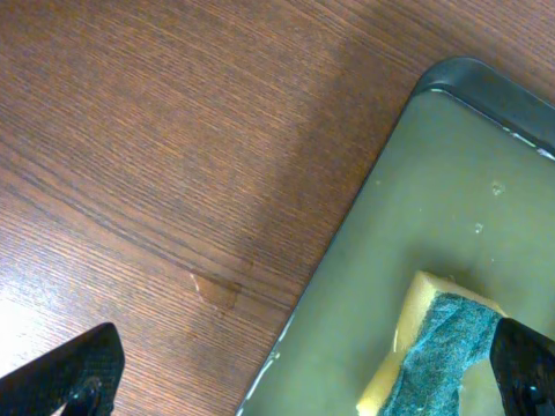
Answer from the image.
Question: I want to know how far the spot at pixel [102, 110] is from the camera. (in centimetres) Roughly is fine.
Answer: 22 centimeters

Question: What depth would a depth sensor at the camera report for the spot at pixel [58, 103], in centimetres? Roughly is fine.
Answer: 22 centimeters

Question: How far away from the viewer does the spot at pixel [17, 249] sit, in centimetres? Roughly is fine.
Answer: 23 centimeters

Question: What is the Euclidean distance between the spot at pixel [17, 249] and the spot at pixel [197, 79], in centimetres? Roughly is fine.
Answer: 14 centimeters

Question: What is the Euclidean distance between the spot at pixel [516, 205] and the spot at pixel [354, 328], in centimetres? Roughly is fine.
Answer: 13 centimeters

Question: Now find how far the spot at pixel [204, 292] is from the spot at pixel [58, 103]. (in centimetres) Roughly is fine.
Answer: 13 centimeters

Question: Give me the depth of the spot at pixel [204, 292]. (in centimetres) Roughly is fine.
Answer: 23 centimeters

